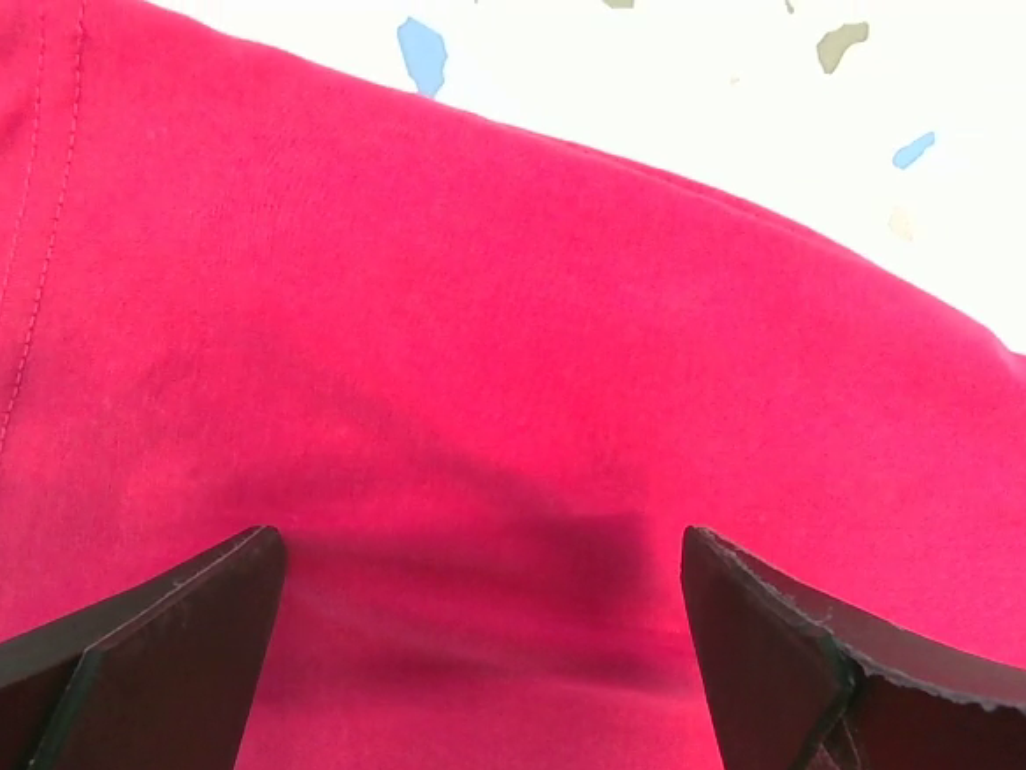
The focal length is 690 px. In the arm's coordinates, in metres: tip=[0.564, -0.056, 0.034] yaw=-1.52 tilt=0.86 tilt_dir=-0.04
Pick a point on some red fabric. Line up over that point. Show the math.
Red fabric: at (257, 285)
Going straight down, the gripper lands at: (476, 535)
Offset right in the picture ≈ -0.048 m
Offset up in the picture ≈ 0.056 m
Picture right, in the arm's axes = (cos(yaw), sin(yaw)) = (cos(-1.52), sin(-1.52)) = (0.051, -0.999)
Picture up, in the arm's axes = (-sin(yaw), cos(yaw)) = (0.999, 0.051)
Move = offset right · picture right + offset up · picture up = -0.048 · (0.051, -0.999) + 0.056 · (0.999, 0.051) = (0.053, 0.051) m
New position = tip + move = (0.564, -0.056) + (0.053, 0.051) = (0.617, -0.005) m
Distance to move = √(0.053² + 0.051²) = 0.074 m
Lined up already (within 0.02 m)? 0.074 ≥ 0.02, so no
